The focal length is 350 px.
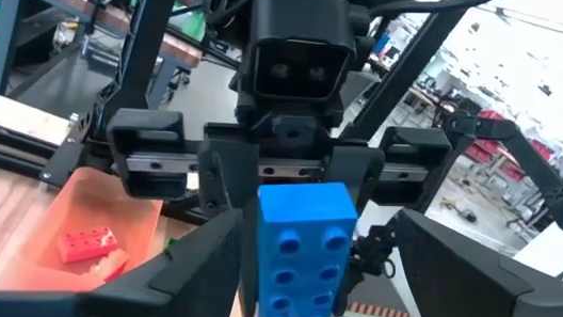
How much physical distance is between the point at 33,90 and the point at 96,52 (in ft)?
2.249

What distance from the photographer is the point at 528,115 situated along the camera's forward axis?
432.7 centimetres

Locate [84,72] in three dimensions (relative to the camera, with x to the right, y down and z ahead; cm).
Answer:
(-124.7, -54.8, 224.5)

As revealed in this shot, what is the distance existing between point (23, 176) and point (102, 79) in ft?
6.604

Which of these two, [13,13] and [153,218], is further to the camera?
[13,13]

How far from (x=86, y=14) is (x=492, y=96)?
483.2cm

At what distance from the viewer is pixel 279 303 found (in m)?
0.134

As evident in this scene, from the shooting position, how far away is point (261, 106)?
19.3cm

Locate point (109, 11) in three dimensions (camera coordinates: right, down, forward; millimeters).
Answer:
(-672, -575, 1383)

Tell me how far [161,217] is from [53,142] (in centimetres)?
23.0

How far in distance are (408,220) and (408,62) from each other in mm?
478

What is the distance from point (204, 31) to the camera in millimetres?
1746

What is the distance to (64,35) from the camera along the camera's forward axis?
2.375 m

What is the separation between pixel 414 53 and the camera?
51.4cm

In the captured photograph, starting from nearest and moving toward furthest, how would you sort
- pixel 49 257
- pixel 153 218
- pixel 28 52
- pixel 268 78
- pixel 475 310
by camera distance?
pixel 475 310, pixel 268 78, pixel 49 257, pixel 153 218, pixel 28 52

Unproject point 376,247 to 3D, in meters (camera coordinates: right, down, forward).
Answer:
(0.219, 0.203, 0.779)

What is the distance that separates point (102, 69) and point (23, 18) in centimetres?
100.7

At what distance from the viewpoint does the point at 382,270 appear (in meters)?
0.796

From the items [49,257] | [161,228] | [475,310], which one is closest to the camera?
[475,310]

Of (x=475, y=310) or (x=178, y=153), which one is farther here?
(x=178, y=153)

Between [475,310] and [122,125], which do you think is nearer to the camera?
[475,310]

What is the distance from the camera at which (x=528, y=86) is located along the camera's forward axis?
4275 millimetres

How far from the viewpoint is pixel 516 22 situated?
4226 mm
